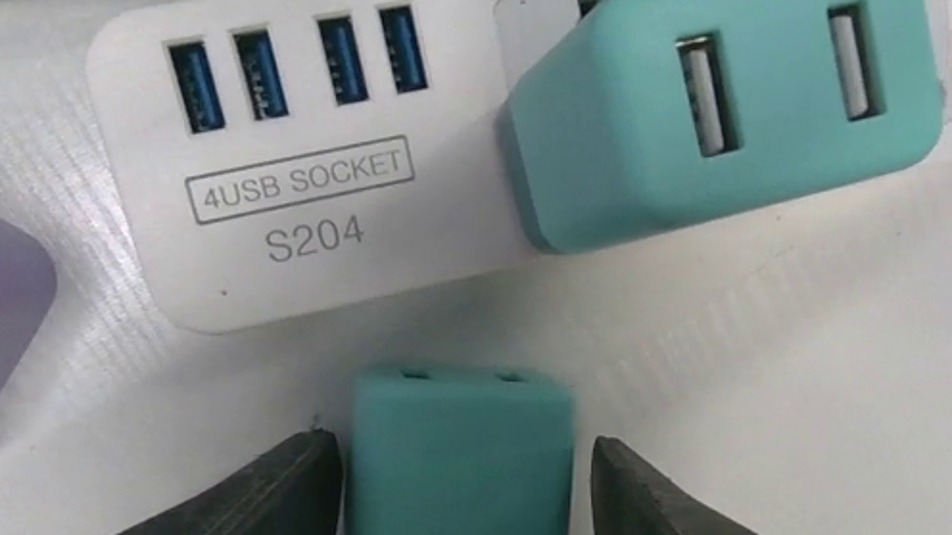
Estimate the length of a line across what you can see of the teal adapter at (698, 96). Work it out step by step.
Actual size ≈ 5.9 cm
Edges: (504, 145), (930, 39)
Apparent size = √((930 - 504)² + (145 - 39)²) = 439 px
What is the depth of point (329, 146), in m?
0.114
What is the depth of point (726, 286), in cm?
16.6
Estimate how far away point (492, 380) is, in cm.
13.7
